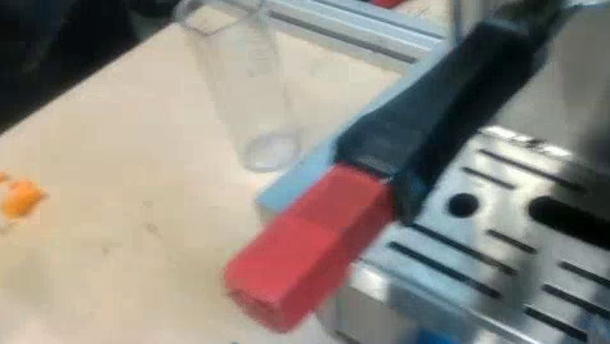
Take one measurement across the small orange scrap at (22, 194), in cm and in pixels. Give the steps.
Actual size ≈ 2.9 cm
Endpoints: (5, 214), (34, 183)
Size in the image = √((34 - 5)² + (214 - 183)²) = 42 px
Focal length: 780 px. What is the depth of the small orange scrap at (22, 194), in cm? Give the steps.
Depth = focal length × actual size / size in the image = 780 × 2.9 / 42 = 53.9 cm
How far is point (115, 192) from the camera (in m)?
0.547
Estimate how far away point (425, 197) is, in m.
0.241
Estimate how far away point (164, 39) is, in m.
0.695
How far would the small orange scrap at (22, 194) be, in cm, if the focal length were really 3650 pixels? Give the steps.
Depth = focal length × actual size / size in the image = 3650 × 2.9 / 42 = 252.0 cm
